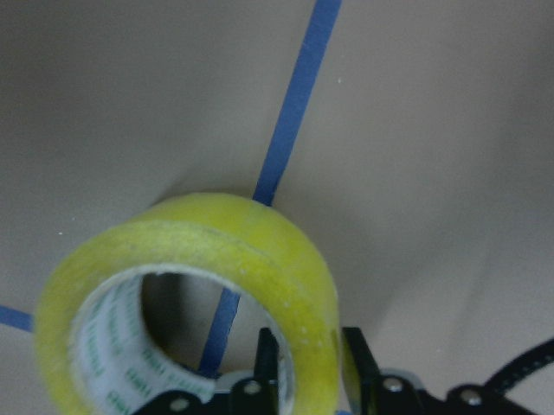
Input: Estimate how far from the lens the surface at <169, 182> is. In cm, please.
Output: 18.4 centimeters
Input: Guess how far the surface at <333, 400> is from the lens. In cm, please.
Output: 14.1 centimeters
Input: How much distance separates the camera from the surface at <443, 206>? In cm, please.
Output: 18.0 centimeters
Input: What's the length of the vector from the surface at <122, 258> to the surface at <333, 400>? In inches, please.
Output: 3.5 inches
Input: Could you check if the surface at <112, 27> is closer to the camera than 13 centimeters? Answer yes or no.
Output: no
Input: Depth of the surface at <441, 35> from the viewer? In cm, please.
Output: 16.4 centimeters
